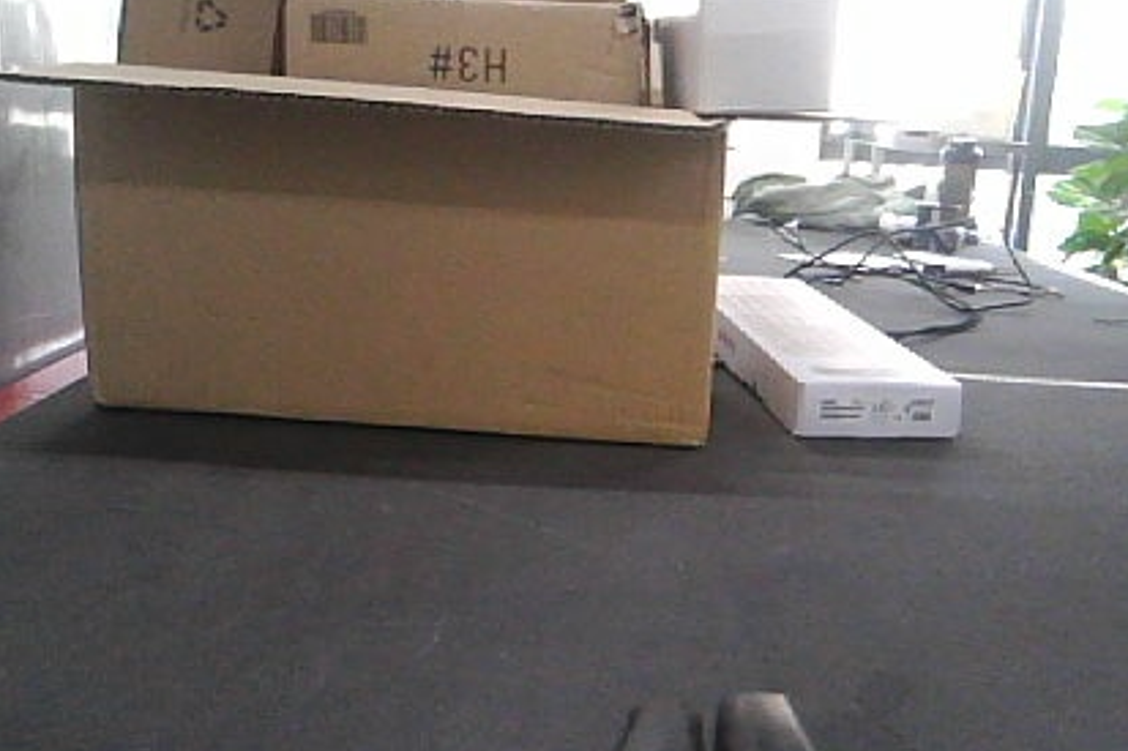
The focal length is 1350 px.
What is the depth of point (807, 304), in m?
1.392
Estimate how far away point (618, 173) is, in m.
0.930
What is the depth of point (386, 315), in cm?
96.3
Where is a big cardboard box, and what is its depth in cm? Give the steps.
Pixel: (342, 252)
Opposite edges: (80, 232), (715, 277)
Size in pixels = sqrt((715 - 80)^2 + (277 - 232)^2) = 637 px
Physical size ≈ 43.9 cm
Depth = focal length * physical size / size in pixels = 1350 * 43.9 / 637 = 93.0 cm
